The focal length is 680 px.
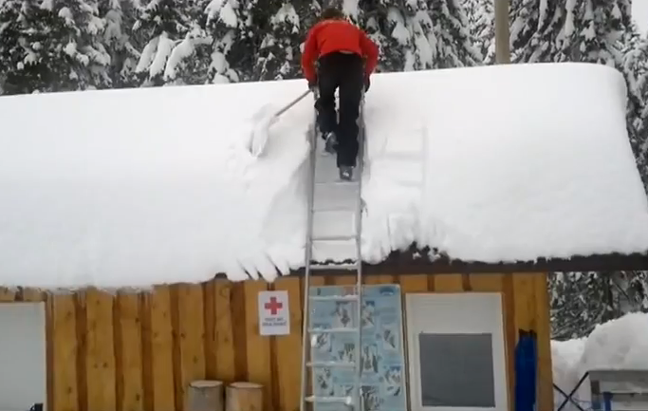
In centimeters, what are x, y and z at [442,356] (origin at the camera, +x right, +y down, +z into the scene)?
(110, 140, 628)

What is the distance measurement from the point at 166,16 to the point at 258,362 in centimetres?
1208

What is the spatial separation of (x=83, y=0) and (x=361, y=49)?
42.5 ft

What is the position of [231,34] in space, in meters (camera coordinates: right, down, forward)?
(-1.98, -3.64, 14.47)

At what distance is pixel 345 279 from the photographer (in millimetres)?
6129

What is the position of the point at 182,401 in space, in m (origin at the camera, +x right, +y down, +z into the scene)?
(-1.34, 1.86, 6.41)

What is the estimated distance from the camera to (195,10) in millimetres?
16312

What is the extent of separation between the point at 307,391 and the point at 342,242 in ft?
4.96

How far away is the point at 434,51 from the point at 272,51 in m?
3.60

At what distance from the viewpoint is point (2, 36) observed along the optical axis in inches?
599

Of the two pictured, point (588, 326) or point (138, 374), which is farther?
point (588, 326)

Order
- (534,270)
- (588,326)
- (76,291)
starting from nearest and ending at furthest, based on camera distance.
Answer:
(534,270) → (76,291) → (588,326)

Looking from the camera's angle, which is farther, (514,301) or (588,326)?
(588,326)

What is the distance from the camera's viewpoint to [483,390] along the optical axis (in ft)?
20.5

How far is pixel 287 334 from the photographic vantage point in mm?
6277

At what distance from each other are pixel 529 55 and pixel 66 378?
466 inches

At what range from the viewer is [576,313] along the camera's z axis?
14352 millimetres

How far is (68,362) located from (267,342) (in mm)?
1961

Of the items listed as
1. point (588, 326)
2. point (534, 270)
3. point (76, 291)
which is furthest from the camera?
point (588, 326)

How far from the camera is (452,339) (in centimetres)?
626

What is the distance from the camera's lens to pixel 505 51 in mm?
12719

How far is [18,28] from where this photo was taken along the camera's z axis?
604 inches
